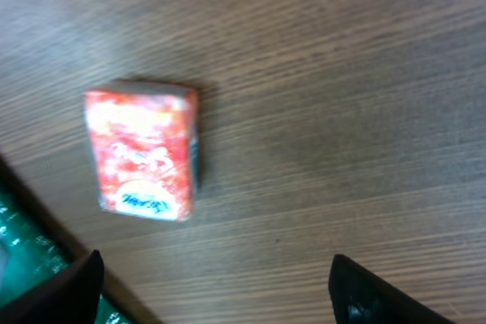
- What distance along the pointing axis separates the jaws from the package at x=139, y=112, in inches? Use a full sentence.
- The forward distance from the fingertips along the gripper's pointing direction to the package at x=139, y=112 is 2.7 in.
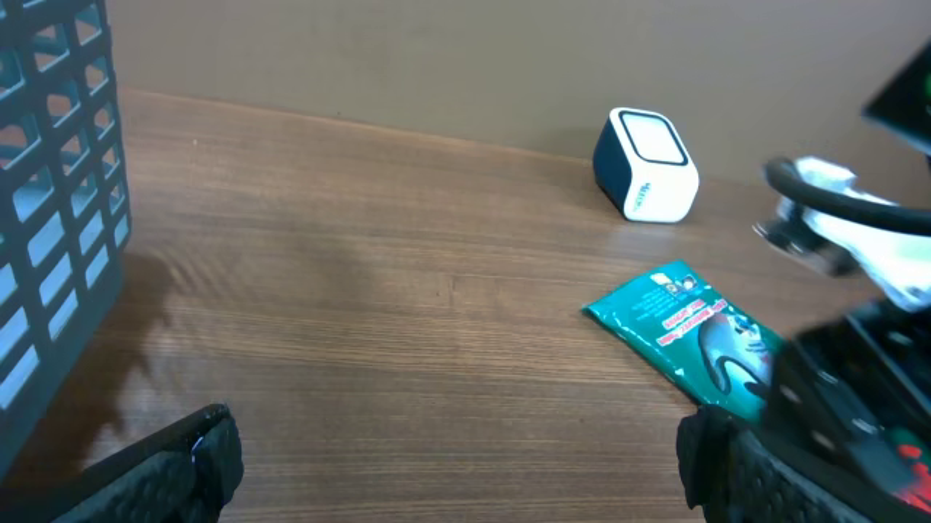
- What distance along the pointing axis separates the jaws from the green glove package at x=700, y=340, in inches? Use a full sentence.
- The forward distance from the fingertips along the gripper's pointing direction to the green glove package at x=700, y=340 is 9.1 in.
